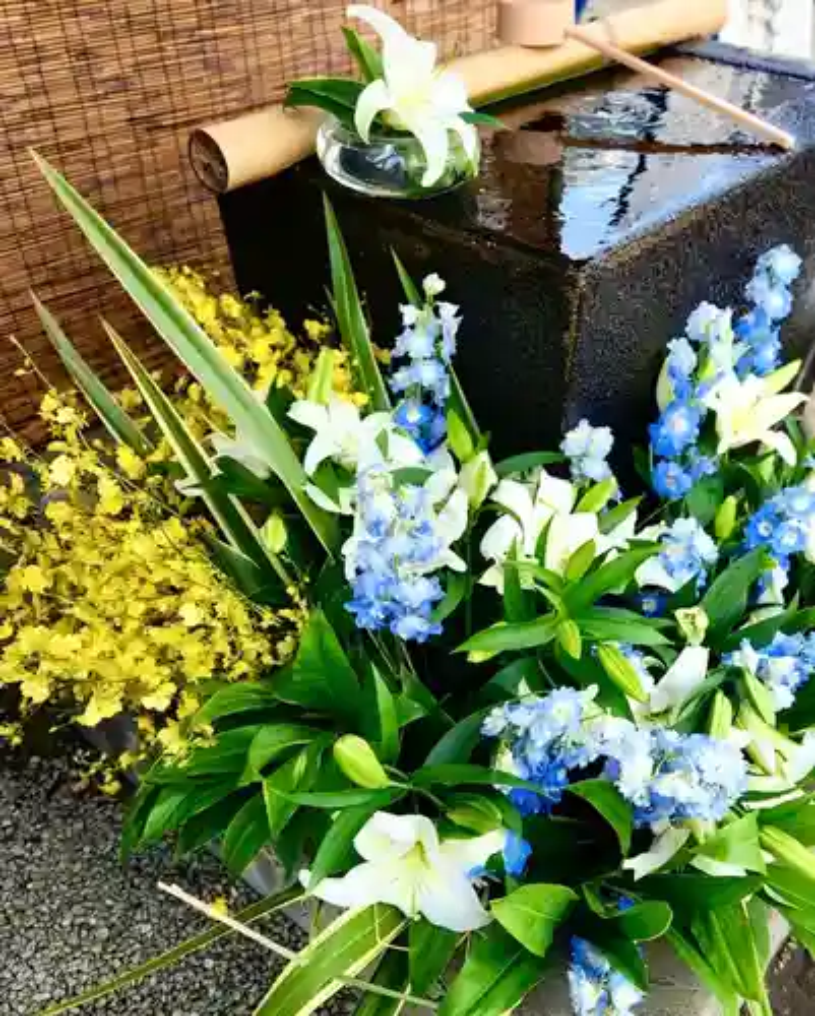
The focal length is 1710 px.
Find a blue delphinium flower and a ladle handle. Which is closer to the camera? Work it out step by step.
Blue delphinium flower: pixel (425, 366), depth ≈ 164.7 cm
Ladle handle: pixel (683, 88), depth ≈ 187.3 cm
Comparison: 164.7 < 187.3
Answer: blue delphinium flower
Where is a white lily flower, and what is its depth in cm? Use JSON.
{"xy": [415, 872], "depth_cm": 152.5}
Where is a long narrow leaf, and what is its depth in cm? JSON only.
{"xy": [196, 352], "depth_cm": 161.9}
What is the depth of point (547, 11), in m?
1.930
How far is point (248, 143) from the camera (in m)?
1.823
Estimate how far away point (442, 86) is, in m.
1.741
